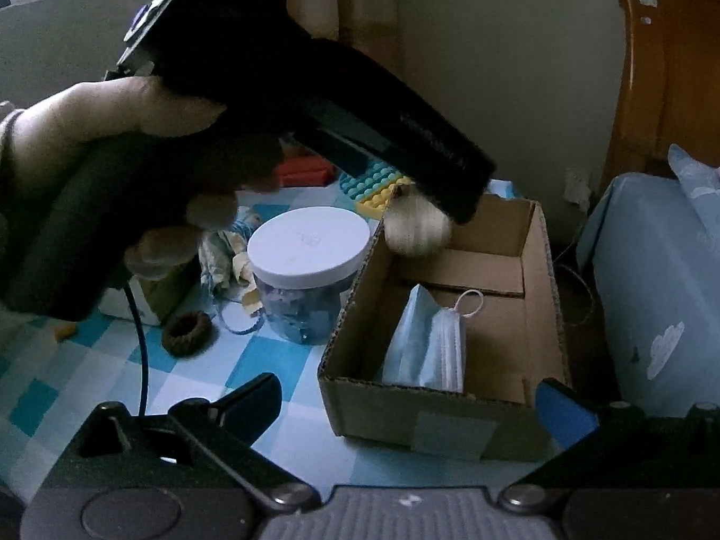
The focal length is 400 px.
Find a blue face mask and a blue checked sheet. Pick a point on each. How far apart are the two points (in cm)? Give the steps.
Blue face mask: at (425, 353), depth ~ 25.1 cm
Blue checked sheet: at (100, 373), depth ~ 25.7 cm
Difference across the image ~ 27.8 cm
Depth difference = 25.7 - 25.1 = 0.6 cm
Total distance = sqrt(difference across the image**2 + depth difference**2) = sqrt(27.8**2 + 0.6**2) = 27.8 cm
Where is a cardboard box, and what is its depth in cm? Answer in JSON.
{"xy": [498, 255], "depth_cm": 38.4}
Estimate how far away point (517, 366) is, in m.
0.283
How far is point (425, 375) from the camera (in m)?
0.236
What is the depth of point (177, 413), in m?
0.085
